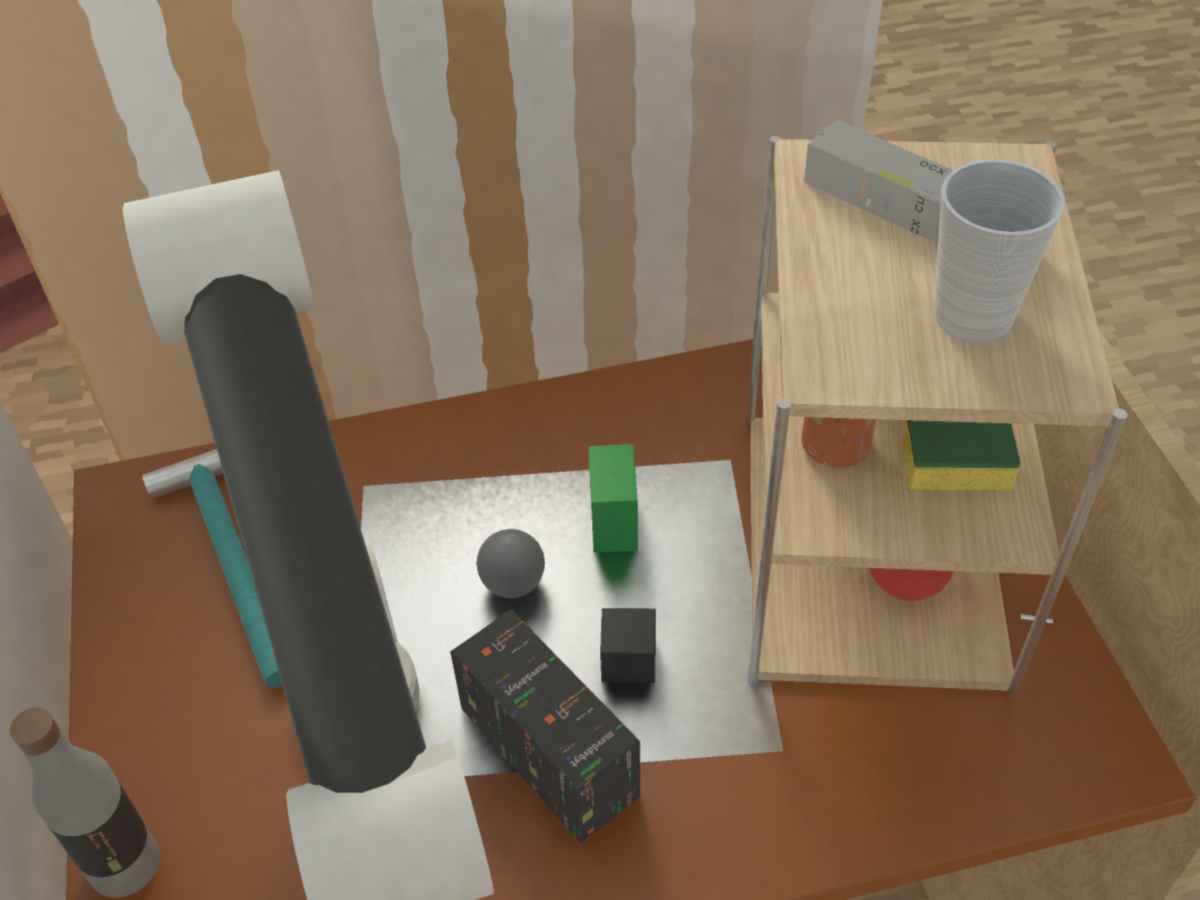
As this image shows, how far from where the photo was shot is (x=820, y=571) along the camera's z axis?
1310 millimetres

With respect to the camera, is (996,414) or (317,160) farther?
(317,160)

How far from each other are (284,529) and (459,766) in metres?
0.164

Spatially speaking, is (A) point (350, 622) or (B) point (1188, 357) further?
(B) point (1188, 357)

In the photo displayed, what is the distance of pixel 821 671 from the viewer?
123.6 cm

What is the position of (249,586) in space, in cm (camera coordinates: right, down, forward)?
(-33.9, 13.2, 130.3)

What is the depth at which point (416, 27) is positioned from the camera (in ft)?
4.550

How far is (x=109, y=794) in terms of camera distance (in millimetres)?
1039

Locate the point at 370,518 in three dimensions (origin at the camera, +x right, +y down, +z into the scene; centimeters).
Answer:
(-23.6, 7.0, 138.5)

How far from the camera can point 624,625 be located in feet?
4.037

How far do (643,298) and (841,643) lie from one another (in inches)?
25.23

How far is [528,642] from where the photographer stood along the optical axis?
1164 millimetres

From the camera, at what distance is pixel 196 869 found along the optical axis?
113.9 cm

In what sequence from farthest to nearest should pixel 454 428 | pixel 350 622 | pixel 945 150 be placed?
pixel 454 428, pixel 945 150, pixel 350 622

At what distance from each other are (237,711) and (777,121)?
90.0 centimetres

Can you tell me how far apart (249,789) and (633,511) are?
433 mm

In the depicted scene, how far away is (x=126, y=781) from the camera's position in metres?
1.195
